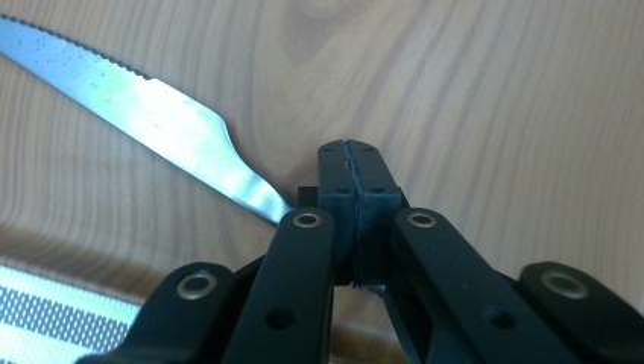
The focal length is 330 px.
Less than 0.06m between the lens and the spot at (508,88)?

no

How far is the spot at (167,314) to the spot at (608,257)? (Unit: m)

0.139m

Ranking the spot at (167,314) and the spot at (608,257) by distance from the camera, which comes out farther?

the spot at (608,257)

Distance from camera: which is greater, the spot at (342,243) or the spot at (602,109)?

the spot at (602,109)

Could you estimate how far the spot at (125,291) is from the camera? (Unit: m)

0.097m

What depth does the camera see the spot at (222,62) at? (Unit: m)

0.111m

If I drew a straight line from the spot at (342,243) to the spot at (508,88), how long would it be? (Unit: m)

0.083m

